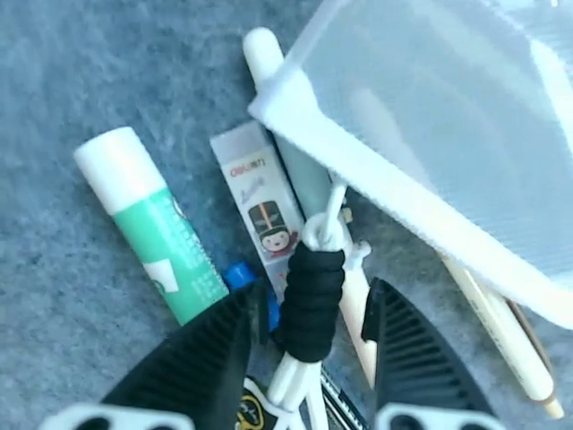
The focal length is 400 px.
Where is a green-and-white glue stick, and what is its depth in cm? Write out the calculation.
Position in the image: (153, 224)
Edges: (126, 238), (178, 206)
Apparent size = sqrt((178 - 126)^2 + (238 - 206)^2) = 61 px
Real size: about 1.8 cm
Distance = focal length * real size / apparent size = 400 * 1.8 / 61 = 11.8 cm
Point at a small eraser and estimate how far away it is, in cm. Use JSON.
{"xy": [260, 210], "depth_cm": 12.2}
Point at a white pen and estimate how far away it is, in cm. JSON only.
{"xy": [501, 331], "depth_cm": 13.7}
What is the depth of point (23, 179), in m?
0.135
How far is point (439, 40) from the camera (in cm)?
12.5
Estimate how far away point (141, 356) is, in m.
0.149
